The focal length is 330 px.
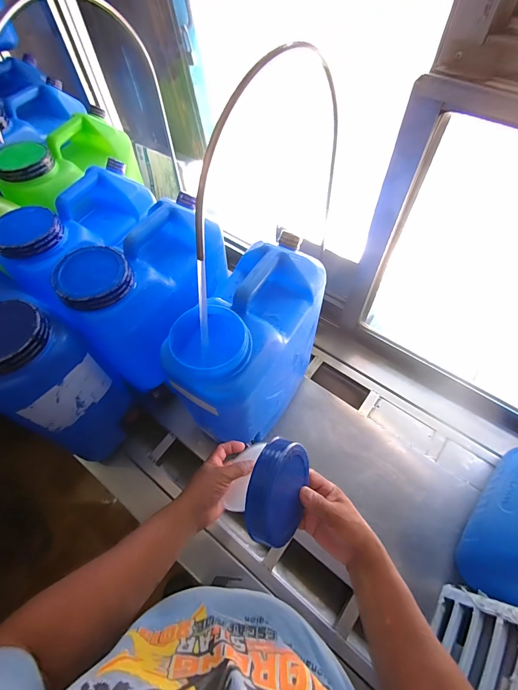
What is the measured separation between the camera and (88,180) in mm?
689

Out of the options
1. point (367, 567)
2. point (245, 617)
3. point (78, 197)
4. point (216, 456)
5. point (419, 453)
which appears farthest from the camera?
point (419, 453)

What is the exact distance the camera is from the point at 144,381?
0.755 metres

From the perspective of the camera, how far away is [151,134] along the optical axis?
1635 mm

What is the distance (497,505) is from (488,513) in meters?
0.023

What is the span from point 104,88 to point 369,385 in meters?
1.220

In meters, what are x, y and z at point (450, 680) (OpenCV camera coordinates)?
(0.189, 0.332, 0.327)

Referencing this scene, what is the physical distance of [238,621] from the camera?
0.357 metres

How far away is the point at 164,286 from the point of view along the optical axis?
0.593m

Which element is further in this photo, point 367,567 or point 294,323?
point 294,323

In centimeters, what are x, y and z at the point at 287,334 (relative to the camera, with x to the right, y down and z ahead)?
(4.8, -1.7, 55.8)

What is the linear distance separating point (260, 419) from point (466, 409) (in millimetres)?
545

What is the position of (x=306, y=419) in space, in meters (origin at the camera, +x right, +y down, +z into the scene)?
(0.121, 0.189, 0.848)

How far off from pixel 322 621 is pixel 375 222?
2.577 feet

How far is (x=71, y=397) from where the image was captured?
0.577 meters

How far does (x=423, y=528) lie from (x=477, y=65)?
32.05 inches

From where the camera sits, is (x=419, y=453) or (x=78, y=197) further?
(x=419, y=453)

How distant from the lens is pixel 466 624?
21.58 inches

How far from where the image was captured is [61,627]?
0.323m

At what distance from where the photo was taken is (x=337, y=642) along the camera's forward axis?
24.83 inches

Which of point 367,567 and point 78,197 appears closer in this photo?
point 367,567

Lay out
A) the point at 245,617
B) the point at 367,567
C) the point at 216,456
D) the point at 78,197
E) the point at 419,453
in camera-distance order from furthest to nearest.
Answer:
the point at 419,453
the point at 78,197
the point at 216,456
the point at 367,567
the point at 245,617

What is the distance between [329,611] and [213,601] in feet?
1.408
